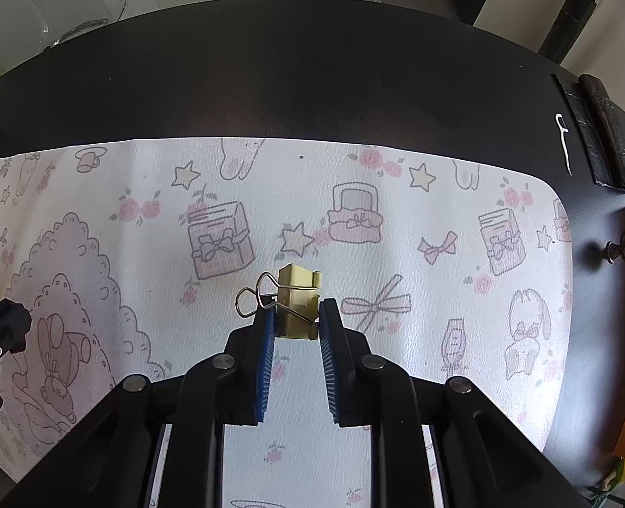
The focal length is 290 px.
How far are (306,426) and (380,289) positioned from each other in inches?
3.69

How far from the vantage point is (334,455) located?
149 mm

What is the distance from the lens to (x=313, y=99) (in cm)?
18.1

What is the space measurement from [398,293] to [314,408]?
8.4cm

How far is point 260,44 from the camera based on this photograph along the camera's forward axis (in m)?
0.189

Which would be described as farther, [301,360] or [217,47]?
[217,47]

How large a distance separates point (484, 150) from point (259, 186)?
170 mm

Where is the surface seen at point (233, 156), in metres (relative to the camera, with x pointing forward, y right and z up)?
(0.174, -0.050, 0.063)

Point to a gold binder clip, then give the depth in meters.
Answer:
(296, 297), 0.125 meters

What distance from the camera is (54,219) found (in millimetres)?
163

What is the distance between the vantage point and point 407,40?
197mm

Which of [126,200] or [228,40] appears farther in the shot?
[228,40]

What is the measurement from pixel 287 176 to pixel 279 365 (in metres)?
0.113

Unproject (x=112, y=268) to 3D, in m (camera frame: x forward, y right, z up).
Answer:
(0.161, -0.134, -0.012)

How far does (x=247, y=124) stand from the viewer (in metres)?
0.177

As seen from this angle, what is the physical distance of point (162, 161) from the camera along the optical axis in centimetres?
17.2

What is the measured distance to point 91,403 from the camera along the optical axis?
5.74 inches

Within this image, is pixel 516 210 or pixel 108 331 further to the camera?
pixel 516 210
